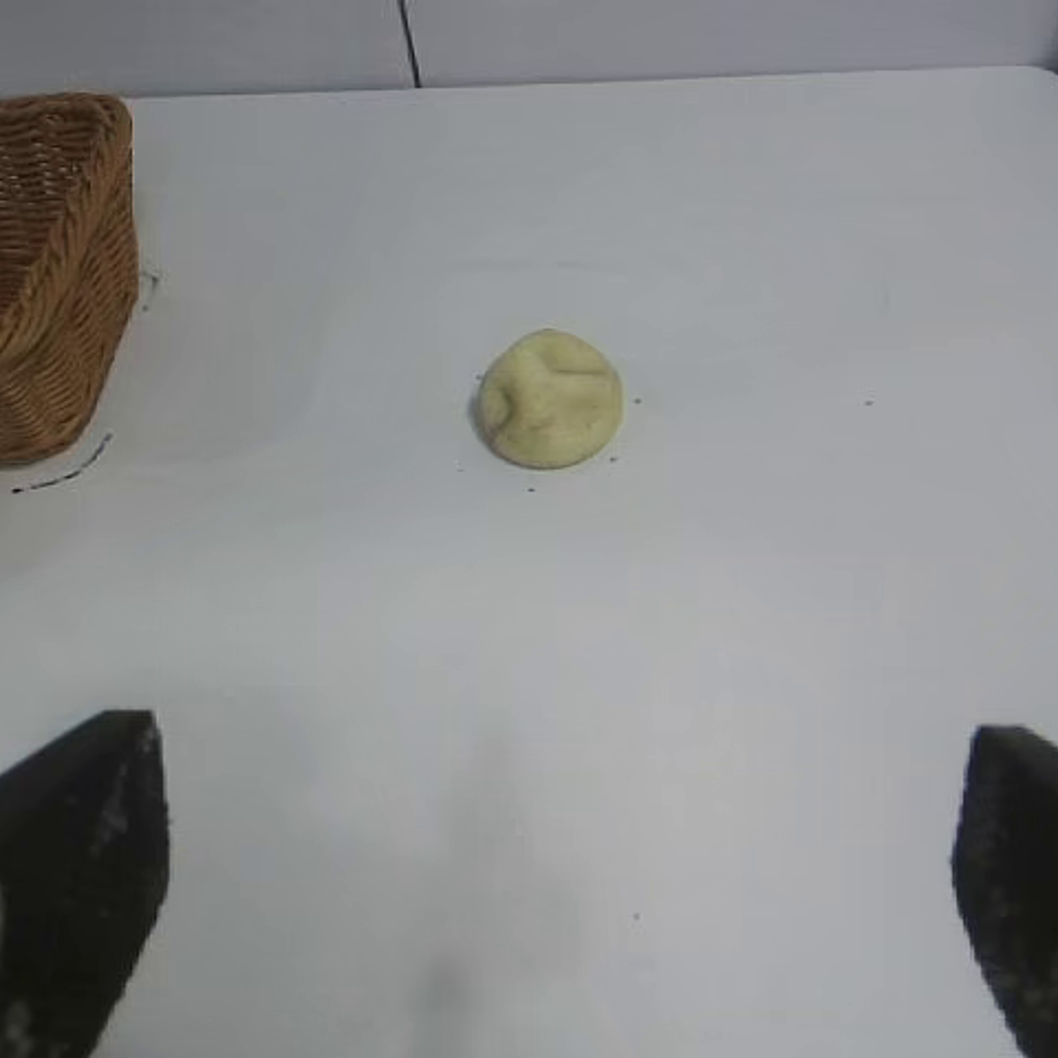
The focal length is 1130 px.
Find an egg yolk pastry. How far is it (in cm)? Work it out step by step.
Pixel: (552, 397)
Edges: (498, 455), (601, 352)
Size in pixels = √((601 − 498)² + (455 − 352)²) = 146 px
True size ≈ 6.3 cm
Distance from the camera = focal length × true size ÷ size in pixels = 1130 × 6.3 ÷ 146 = 48.8 cm
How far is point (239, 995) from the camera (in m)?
0.352
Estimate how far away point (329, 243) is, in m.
0.600
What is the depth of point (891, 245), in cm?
57.3
